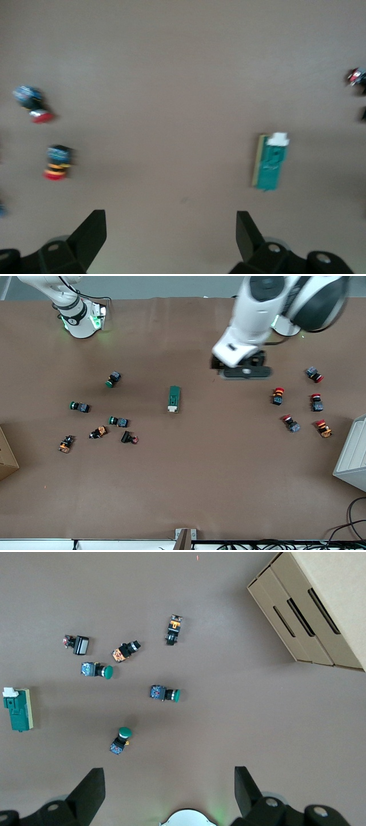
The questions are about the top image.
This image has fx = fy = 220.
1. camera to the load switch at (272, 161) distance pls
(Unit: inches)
From the viewpoint of this photo, the load switch at (272, 161) is 18.4 in away.
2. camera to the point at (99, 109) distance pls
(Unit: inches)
From the viewpoint of this photo, the point at (99, 109) is 19.3 in away.
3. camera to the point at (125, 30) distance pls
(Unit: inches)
From the viewpoint of this photo, the point at (125, 30) is 18.1 in away.
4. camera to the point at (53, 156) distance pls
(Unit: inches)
From the viewpoint of this photo, the point at (53, 156) is 18.9 in away.
